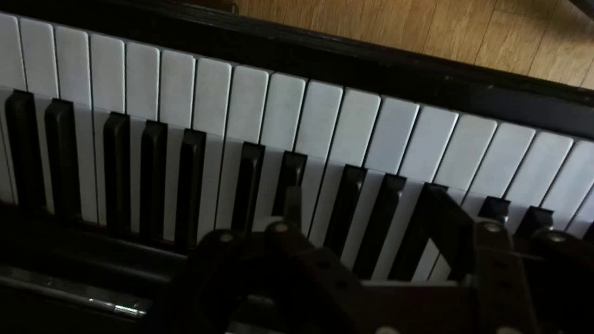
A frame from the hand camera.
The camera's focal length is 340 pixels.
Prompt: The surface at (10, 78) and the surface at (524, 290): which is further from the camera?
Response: the surface at (10, 78)

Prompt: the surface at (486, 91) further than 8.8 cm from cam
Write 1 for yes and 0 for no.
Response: 1

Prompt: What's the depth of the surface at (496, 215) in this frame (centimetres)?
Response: about 22.0 cm

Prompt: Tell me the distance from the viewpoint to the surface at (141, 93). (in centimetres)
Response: about 22.4 cm

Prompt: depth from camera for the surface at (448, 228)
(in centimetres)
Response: about 13.8 cm

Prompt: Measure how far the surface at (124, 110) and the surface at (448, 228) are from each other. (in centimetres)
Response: about 21.0 cm

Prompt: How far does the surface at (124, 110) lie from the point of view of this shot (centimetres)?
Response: about 22.9 cm

